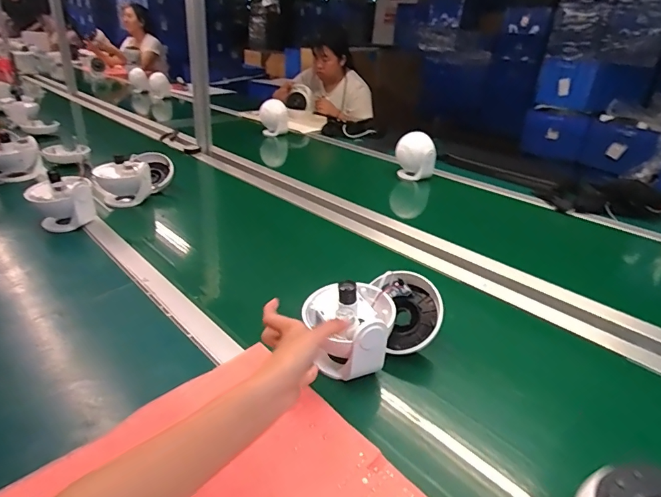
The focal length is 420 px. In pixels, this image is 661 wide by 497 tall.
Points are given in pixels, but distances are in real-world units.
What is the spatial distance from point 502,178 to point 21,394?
4.043 feet

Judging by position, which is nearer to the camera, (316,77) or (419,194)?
(419,194)

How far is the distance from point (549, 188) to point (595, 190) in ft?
0.474

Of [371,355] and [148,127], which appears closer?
[371,355]

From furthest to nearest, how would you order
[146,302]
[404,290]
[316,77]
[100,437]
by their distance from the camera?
[316,77], [146,302], [404,290], [100,437]

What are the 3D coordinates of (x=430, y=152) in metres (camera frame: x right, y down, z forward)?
(0.292, -0.282, 1.226)

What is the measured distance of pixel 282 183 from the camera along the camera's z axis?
113.6 cm

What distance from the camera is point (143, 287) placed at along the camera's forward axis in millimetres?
674

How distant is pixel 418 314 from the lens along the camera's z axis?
0.599 metres

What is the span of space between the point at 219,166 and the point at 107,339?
745 mm

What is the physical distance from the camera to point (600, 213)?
110.6cm

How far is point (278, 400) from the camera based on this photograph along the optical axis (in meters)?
0.365

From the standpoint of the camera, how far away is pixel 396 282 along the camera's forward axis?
2.002 ft

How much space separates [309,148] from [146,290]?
155.9 cm

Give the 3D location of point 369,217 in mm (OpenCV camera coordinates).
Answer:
(90, -72, 967)

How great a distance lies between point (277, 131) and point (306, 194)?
0.632m

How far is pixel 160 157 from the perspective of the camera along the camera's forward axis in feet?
3.410

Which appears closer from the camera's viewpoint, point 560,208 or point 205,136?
point 560,208

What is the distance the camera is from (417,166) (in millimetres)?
1232

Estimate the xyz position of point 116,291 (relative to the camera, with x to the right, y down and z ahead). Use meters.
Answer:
(-0.343, 0.069, 0.660)

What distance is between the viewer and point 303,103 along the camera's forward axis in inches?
74.65

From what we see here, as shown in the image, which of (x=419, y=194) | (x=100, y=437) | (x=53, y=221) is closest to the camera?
(x=100, y=437)

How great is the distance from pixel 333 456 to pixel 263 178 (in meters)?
0.887
